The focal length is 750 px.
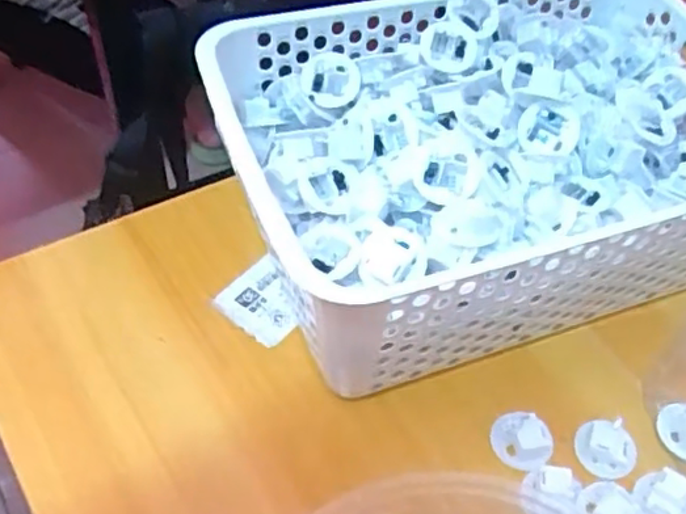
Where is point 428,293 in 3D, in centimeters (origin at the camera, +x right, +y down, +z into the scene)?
(3.7, 1.6, 32.5)

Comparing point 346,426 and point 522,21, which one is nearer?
point 346,426

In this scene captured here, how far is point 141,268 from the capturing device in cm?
46.0

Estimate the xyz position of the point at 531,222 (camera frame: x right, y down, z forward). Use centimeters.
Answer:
(9.4, -1.7, 36.8)

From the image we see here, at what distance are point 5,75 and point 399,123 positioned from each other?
965 millimetres

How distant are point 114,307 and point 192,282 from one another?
0.144 ft

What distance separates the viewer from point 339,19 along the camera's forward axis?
443 mm

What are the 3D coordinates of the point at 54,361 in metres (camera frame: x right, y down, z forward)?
(-0.153, 0.056, 0.422)

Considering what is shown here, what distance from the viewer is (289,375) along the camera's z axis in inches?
16.38

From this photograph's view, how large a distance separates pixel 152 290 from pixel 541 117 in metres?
0.242

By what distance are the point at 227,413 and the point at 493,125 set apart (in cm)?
20.6

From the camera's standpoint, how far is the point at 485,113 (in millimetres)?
393

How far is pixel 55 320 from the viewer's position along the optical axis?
17.21 inches

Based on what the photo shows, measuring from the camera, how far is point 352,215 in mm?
383

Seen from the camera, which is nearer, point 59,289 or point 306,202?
point 306,202

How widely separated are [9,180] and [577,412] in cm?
108.8

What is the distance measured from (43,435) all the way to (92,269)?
0.105 m

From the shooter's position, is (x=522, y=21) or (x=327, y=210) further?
(x=522, y=21)

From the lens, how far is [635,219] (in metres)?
0.344

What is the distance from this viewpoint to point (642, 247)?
1.213 feet

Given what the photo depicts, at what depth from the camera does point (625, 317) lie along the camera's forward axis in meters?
0.448
